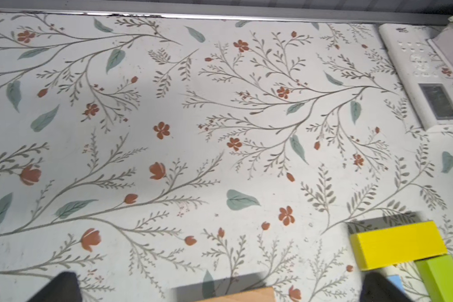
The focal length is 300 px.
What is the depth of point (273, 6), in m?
0.453
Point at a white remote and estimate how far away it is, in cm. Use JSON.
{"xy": [410, 52], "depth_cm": 40.3}
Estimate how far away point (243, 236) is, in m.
0.267
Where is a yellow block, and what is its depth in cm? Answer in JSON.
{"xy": [393, 246], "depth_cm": 27.6}
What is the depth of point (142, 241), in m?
0.250
